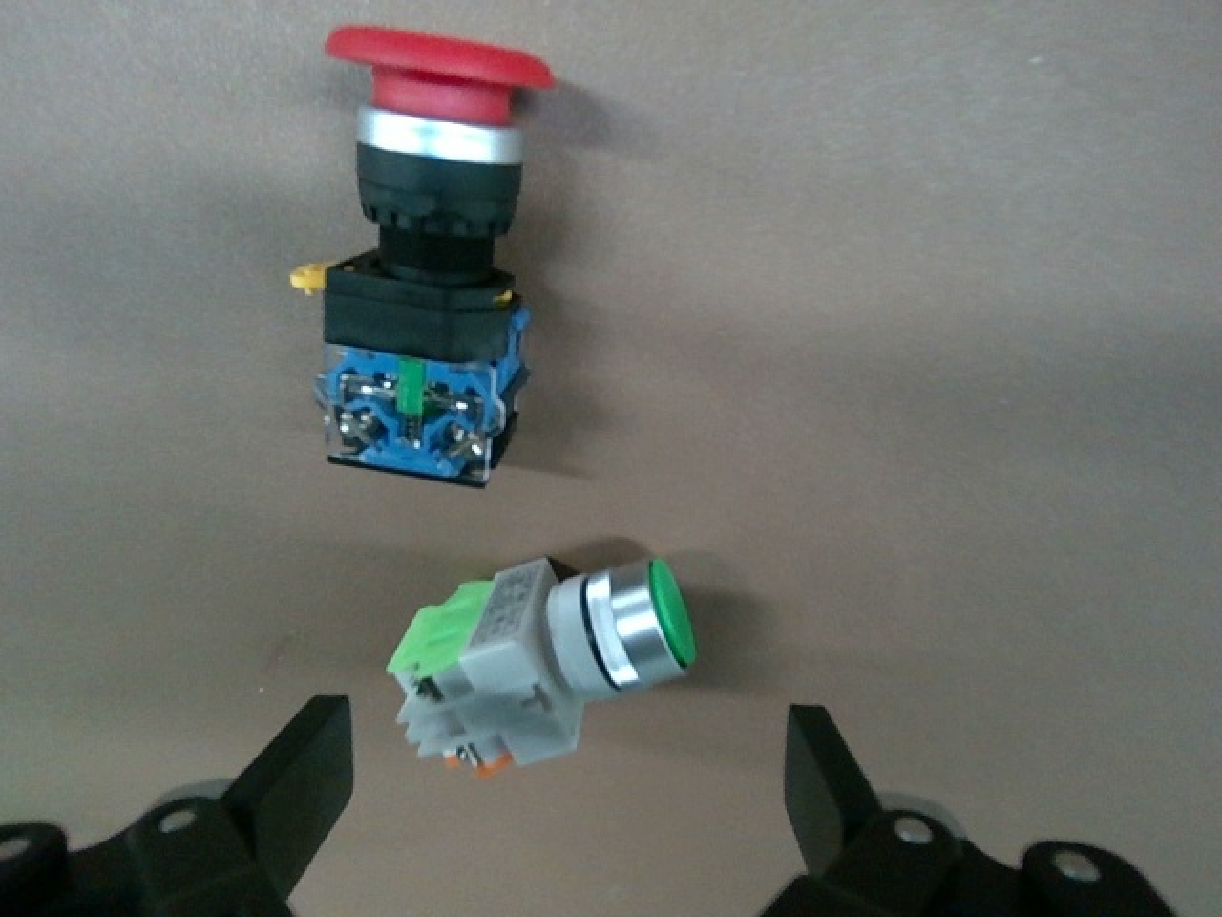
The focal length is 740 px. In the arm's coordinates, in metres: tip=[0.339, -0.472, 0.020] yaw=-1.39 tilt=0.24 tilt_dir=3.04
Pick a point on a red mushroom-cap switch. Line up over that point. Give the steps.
Red mushroom-cap switch: at (440, 77)
Spot straight below the gripper: (570, 746)
Gap right in the picture ~ -0.014 m
Gap up in the picture ~ 0.133 m
Picture right, in the arm's axes = (cos(yaw), sin(yaw)) = (cos(-1.39), sin(-1.39)) = (0.180, -0.984)
Picture up, in the arm's axes = (-sin(yaw), cos(yaw)) = (0.984, 0.180)
Move = gap right * picture right + gap up * picture up = -0.014 * (0.180, -0.984) + 0.133 * (0.984, 0.180) = (0.128, 0.038) m
Target = tip + move = (0.339, -0.472) + (0.128, 0.038) = (0.467, -0.434) m
Length of the move = sqrt(0.128**2 + 0.038**2) = 0.134 m
Already lined up (within 0.02 m)? 0.134 >= 0.02, so no
